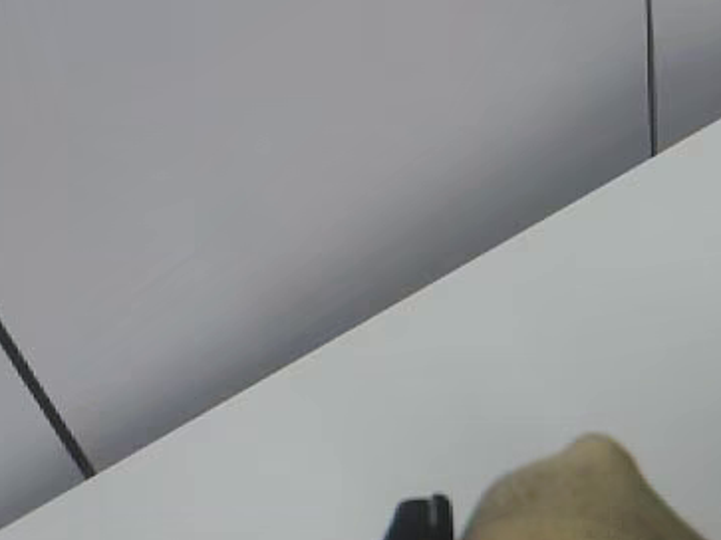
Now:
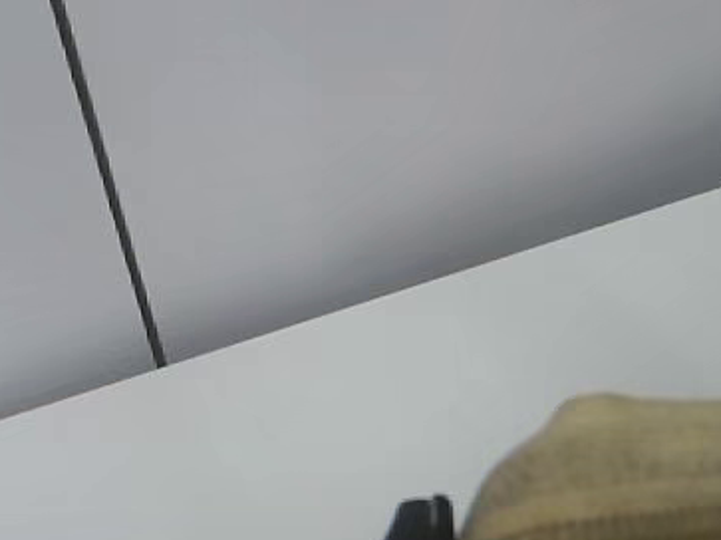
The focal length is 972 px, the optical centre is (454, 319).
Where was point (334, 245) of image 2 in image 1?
[246, 305]
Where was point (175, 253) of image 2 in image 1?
[71, 353]
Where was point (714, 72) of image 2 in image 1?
[615, 37]
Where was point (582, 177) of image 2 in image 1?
[500, 175]
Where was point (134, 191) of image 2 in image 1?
[7, 301]
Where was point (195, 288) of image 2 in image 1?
[103, 384]
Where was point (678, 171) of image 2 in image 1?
[600, 146]
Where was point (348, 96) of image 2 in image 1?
[222, 149]
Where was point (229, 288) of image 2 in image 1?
[141, 376]
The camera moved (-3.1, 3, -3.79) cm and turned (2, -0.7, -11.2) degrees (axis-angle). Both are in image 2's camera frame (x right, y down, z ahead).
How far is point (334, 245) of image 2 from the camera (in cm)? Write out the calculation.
Same point in image 1: (246, 305)
Lens distortion: small
Corrected for the turn = (246, 305) rotated by (-2, 0.7, 11.2) degrees = (262, 300)
Shift in x = 262 − 334 = -72 px
Pixels from centre = 262 − 454 = -192 px
Depth = (focal length × move right − pixels from centre × move ahead) / shift = (972 × (-3.1) − (-192) × (-3.79)) / (-72) = (-3013.2 − 727.68) / (-72) = -3740.88 / (-72) = 52.0 cm
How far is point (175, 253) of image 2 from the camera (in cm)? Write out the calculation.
Same point in image 1: (71, 353)
Lens distortion: small
Corrected for the turn = (71, 353) rotated by (-2, 0.7, 11.2) degrees = (82, 313)
Shift in x = 82 − 175 = -93 px
Pixels from centre = 82 − 454 = -372 px
Depth = (focal length × move right − pixels from centre × move ahead) / shift = (972 × (-3.1) − (-372) × (-3.79)) / (-93) = (-3013.2 − 1409.88) / (-93) = -4423.08 / (-93) = 47.6 cm
